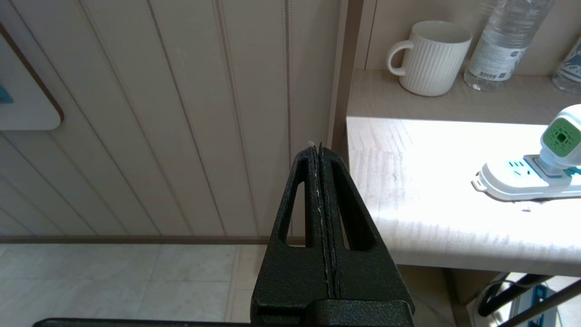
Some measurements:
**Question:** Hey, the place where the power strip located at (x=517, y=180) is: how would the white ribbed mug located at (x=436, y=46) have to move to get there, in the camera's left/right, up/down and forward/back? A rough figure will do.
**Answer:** right: 5 cm, down: 20 cm, back: 10 cm

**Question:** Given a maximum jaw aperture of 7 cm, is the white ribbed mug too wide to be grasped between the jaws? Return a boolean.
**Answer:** true

